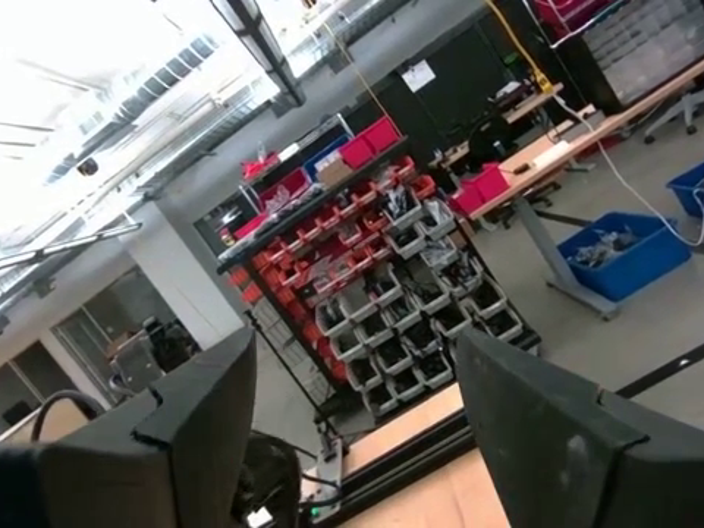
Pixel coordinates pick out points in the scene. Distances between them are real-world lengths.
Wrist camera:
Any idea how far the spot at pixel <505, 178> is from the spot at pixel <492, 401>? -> roughly 237.9 cm
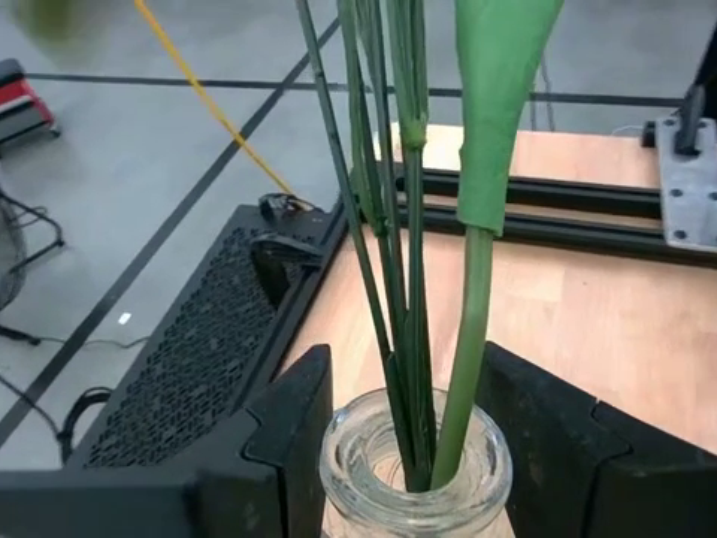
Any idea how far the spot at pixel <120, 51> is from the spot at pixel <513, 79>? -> roughly 380.2 cm
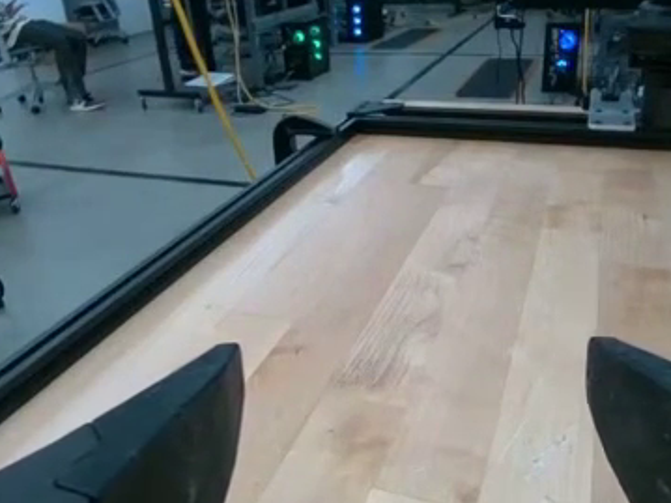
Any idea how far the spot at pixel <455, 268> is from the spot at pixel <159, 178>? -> roughly 300.7 cm
